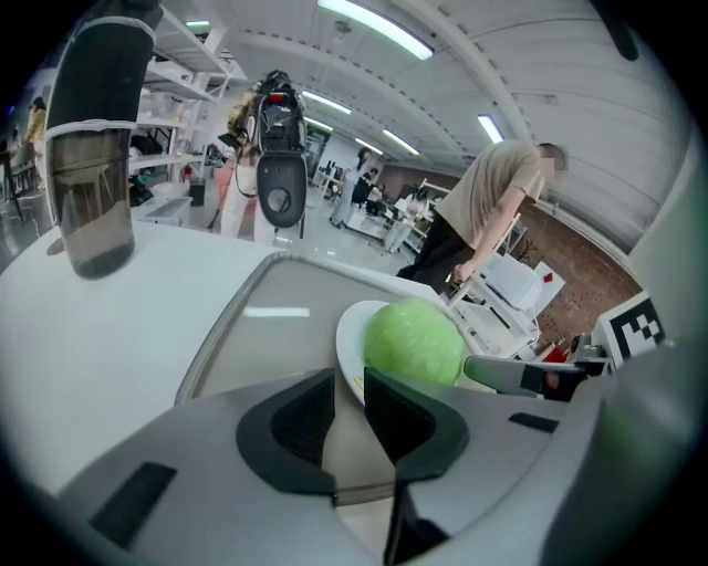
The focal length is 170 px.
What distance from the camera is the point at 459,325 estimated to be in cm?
29.6

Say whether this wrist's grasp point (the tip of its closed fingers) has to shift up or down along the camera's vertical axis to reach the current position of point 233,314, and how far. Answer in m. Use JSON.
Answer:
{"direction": "up", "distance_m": 0.028}

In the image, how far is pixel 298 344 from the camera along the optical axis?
5.39 inches

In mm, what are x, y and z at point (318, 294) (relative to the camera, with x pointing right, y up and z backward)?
(-38, -12, -198)

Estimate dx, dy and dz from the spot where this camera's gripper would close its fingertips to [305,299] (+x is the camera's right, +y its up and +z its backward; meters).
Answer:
(-0.057, 0.037, -0.073)

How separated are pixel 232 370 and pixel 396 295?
0.834 ft

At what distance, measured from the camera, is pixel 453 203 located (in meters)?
0.825

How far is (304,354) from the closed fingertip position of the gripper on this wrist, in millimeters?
51

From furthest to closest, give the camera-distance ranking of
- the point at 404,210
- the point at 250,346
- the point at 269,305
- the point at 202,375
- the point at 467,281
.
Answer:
the point at 404,210 > the point at 467,281 > the point at 269,305 > the point at 250,346 > the point at 202,375

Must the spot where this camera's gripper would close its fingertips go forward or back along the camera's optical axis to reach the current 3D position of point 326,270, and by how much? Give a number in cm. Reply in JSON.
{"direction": "forward", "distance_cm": 13.8}

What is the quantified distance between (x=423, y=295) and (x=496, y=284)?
42.06 inches

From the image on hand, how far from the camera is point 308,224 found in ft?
8.293

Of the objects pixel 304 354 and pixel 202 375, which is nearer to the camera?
pixel 202 375

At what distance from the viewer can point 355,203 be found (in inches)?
130.46

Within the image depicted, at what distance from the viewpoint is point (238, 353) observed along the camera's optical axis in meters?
0.106

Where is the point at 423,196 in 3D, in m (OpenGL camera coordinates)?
(1.266, 1.537, -2.606)

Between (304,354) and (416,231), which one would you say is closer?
(304,354)

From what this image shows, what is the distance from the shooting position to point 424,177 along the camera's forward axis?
4.478 metres

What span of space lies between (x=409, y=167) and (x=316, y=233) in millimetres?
4696

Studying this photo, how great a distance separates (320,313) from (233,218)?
1.242 m

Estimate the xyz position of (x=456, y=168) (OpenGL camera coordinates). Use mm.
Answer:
(3000, 3286, -3751)

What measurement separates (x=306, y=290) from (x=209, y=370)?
0.420 ft

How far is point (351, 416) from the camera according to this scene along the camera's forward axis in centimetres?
10.7

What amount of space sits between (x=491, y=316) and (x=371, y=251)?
6.739 feet

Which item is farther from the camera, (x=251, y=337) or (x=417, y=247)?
(x=417, y=247)

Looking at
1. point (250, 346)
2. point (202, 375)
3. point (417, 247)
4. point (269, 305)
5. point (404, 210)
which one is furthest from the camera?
point (417, 247)

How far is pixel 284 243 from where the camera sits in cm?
179.4
